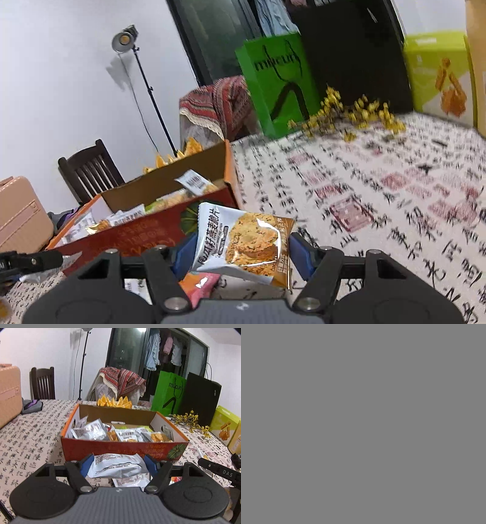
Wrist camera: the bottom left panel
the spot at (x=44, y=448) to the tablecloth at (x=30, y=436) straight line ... 91mm
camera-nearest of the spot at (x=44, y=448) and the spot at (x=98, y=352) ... the spot at (x=44, y=448)
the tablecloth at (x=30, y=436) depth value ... 278mm
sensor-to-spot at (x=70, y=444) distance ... 210mm
